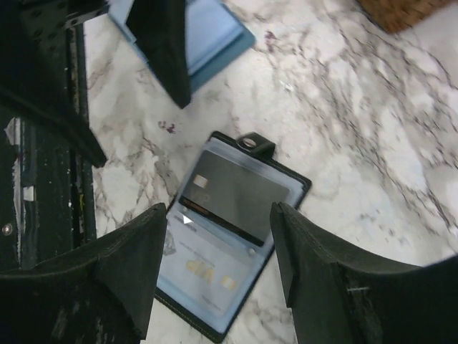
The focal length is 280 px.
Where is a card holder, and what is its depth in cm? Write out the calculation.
Location: (218, 247)
Edge pixels: (174, 311), (270, 141)
Span in the image = √((270 - 174)² + (311 - 141)²) = 195 px
Physical span ≈ 16.7 cm
Depth = focal length · physical span / span in the image = 280 · 16.7 / 195 = 24.0 cm
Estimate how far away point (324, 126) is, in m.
0.251
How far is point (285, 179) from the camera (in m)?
0.240
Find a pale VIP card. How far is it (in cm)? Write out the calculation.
Location: (199, 263)
Edge pixels: (181, 289), (214, 236)
Span in the image = √((214 - 181)² + (289 - 236)²) = 62 px
Physical span ≈ 5.4 cm
Depth = focal length · physical span / span in the image = 280 · 5.4 / 62 = 24.4 cm
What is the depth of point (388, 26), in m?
0.246
